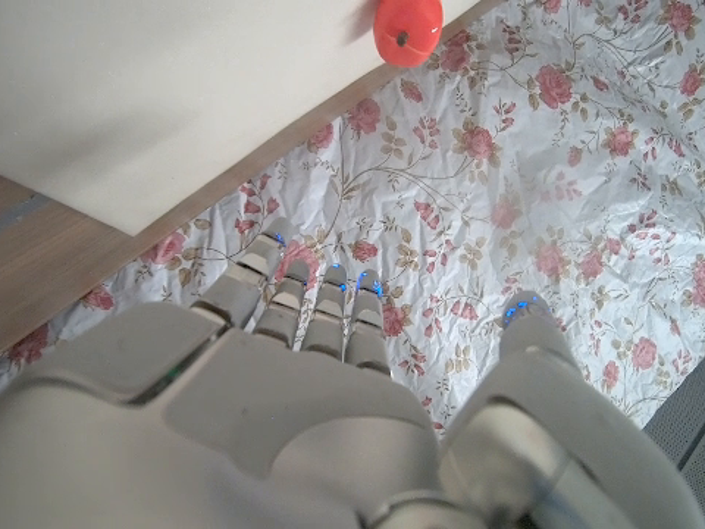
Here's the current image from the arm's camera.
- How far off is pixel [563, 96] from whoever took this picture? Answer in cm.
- 63.0 cm
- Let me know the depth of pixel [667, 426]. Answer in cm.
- 125.7 cm
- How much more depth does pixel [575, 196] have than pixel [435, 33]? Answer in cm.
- 35.5 cm
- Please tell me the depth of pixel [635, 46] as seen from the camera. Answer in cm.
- 73.7 cm
